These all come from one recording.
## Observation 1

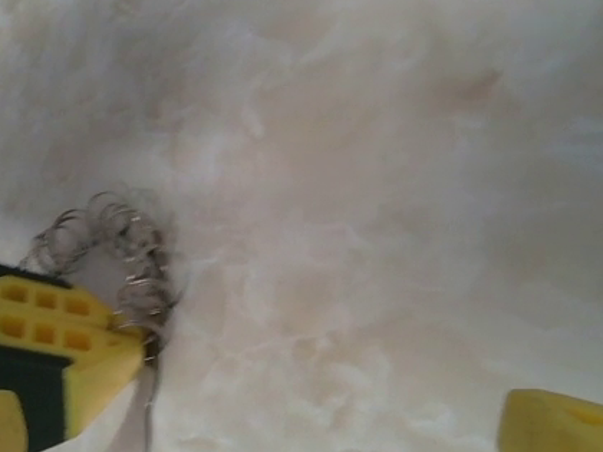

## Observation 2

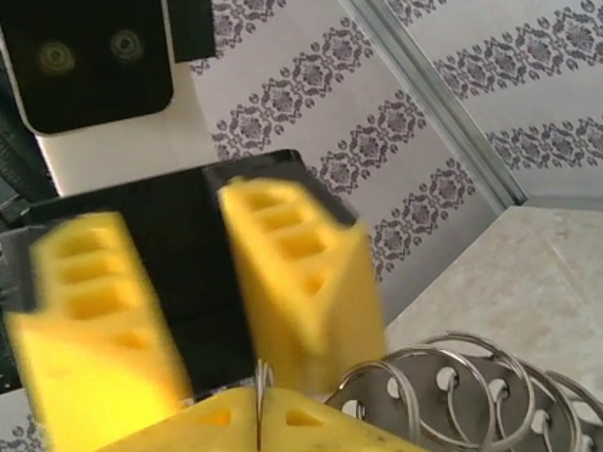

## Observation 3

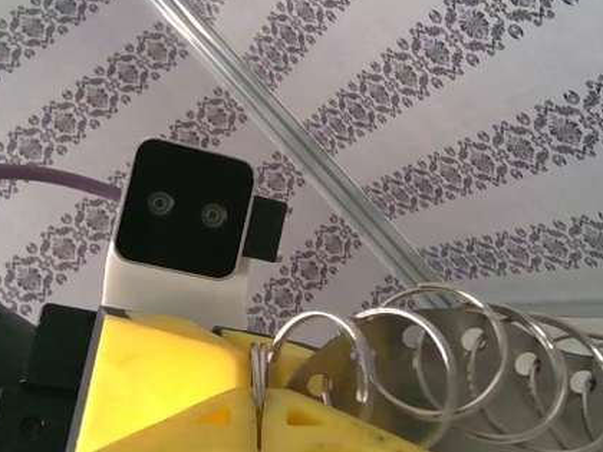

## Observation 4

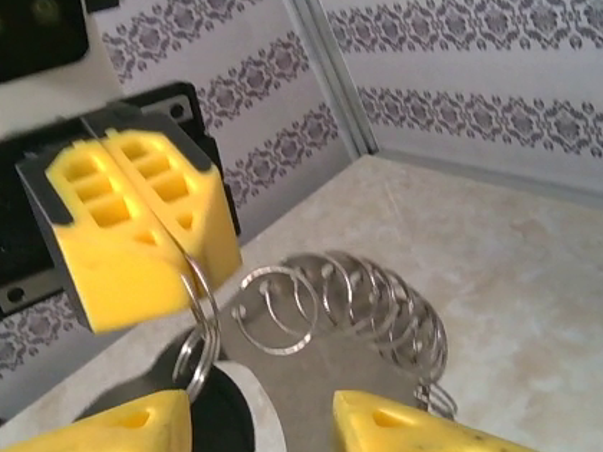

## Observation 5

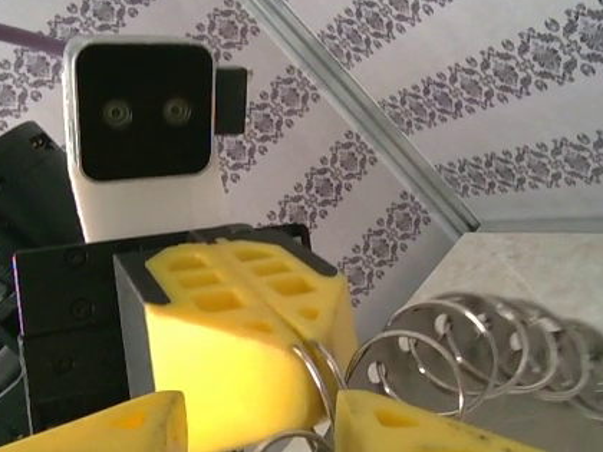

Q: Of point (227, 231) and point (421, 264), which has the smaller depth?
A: point (227, 231)
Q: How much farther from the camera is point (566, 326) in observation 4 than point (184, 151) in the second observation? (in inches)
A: 14
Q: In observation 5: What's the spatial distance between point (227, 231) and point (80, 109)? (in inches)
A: 2
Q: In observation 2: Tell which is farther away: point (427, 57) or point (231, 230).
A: point (427, 57)
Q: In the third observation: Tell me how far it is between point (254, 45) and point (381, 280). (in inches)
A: 16
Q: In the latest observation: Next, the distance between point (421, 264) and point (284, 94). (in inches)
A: 14
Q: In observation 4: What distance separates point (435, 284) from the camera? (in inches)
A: 26
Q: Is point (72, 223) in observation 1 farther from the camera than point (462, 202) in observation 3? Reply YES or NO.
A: NO
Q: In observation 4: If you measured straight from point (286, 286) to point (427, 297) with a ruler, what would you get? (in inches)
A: 20
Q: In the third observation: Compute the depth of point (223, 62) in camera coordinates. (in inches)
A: 34
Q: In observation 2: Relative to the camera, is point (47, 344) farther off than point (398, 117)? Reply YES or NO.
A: NO
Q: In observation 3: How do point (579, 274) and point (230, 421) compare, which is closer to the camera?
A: point (230, 421)
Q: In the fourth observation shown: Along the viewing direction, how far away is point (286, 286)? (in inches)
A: 6
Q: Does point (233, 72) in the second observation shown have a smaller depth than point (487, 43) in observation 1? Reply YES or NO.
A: NO
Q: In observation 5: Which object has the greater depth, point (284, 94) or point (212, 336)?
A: point (284, 94)
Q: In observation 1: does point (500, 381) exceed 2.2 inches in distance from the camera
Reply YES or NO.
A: YES
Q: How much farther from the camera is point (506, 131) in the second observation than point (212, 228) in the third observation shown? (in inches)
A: 24
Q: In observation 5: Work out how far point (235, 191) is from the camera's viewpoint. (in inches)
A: 32
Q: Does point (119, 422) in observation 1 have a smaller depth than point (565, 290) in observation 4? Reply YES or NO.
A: YES
